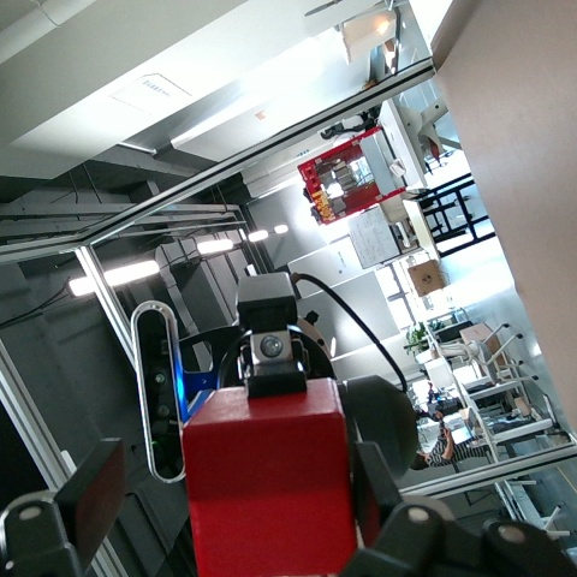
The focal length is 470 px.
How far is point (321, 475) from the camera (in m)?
0.14
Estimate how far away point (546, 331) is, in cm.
119.9
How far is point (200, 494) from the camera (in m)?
0.15
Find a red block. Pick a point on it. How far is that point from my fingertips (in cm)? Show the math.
Where the fingertips would meet: at (241, 459), depth ≈ 16.4 cm
Red block: at (267, 459), depth ≈ 14.2 cm
Forward = object depth − fingertip depth = 14.2 − 16.4 = -2.2 cm
Right of the fingertips ≈ 0.9 cm
Down from the fingertips ≈ -0.8 cm
Distance = √(forward² + right² + down²) = √((-2.2)² + 0.9² + (-0.8)²) = 2.5 cm
